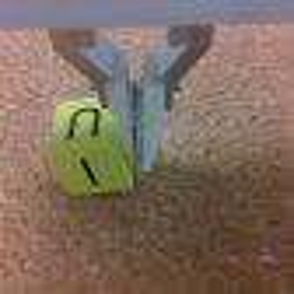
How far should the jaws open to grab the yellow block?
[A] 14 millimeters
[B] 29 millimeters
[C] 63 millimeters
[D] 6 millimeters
[B]
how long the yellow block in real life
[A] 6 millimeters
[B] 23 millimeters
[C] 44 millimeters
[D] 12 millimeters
[C]
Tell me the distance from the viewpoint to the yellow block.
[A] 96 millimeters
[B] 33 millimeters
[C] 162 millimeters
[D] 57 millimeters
[C]
